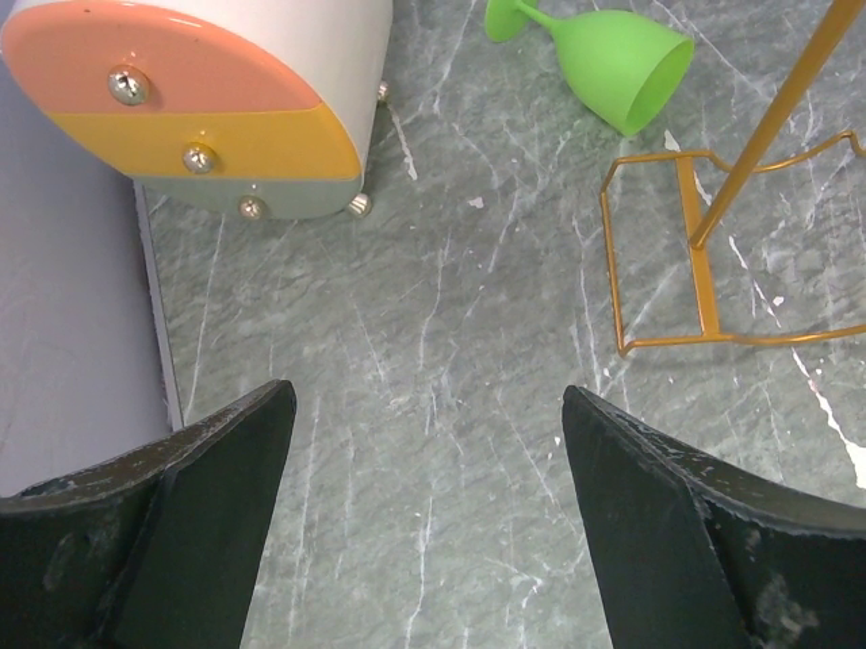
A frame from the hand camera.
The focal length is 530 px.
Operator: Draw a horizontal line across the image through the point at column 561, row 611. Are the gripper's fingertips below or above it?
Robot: above
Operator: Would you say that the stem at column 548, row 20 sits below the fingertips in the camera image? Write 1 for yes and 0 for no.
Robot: 0
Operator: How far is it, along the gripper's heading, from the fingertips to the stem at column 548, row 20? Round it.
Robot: about 17 inches
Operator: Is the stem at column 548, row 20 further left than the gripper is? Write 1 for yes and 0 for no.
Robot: 0
